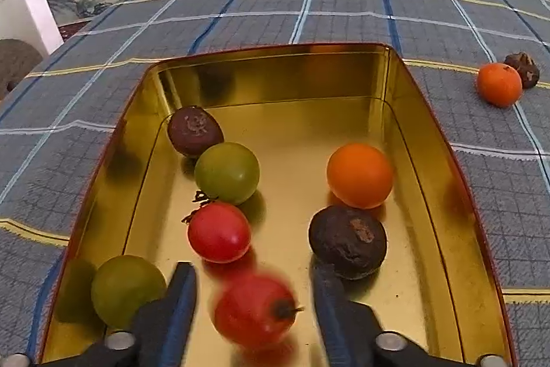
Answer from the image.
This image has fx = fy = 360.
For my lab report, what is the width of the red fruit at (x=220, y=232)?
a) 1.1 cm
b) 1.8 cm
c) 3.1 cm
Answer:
c
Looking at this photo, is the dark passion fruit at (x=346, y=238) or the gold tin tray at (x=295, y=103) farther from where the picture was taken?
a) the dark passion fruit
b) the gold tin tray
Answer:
b
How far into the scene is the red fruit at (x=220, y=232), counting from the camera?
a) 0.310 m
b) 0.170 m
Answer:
b
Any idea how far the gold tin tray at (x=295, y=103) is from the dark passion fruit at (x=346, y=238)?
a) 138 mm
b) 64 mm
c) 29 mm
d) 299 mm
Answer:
a
